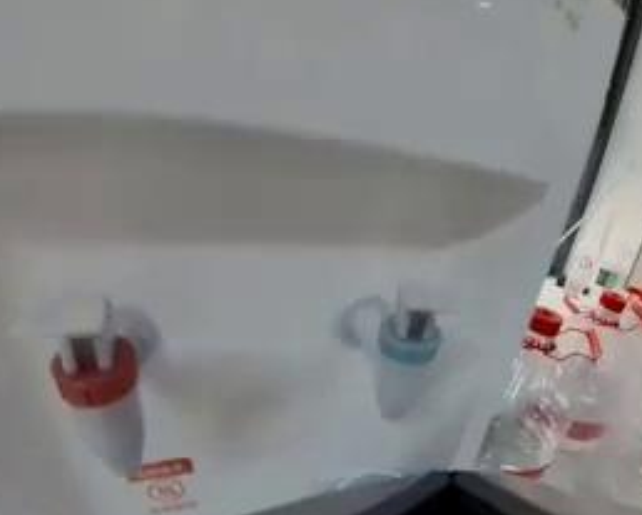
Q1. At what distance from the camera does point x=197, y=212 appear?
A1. Approx. 13 cm

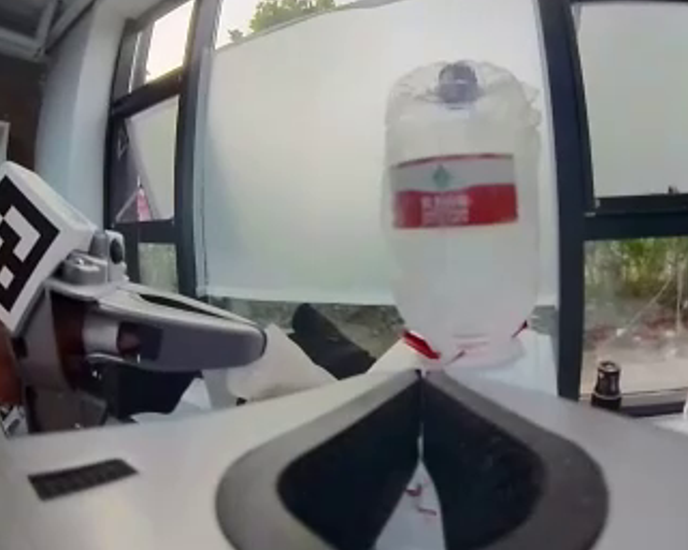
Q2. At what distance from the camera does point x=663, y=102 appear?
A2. Approx. 61 cm

